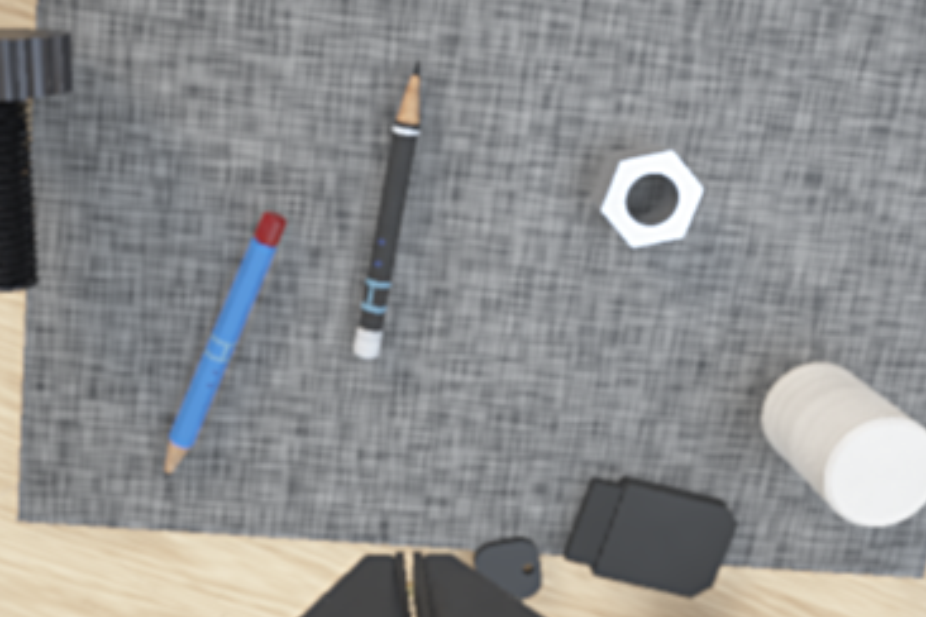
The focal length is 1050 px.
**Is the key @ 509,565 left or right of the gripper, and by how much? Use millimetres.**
right: 47

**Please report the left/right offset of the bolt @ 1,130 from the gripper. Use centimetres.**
left: 9.6

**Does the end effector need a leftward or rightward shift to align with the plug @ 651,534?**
right

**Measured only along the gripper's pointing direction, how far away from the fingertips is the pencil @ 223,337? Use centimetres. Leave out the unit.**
17.2

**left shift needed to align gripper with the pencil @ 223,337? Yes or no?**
yes

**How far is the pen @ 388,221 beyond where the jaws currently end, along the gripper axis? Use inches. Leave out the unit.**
6.9

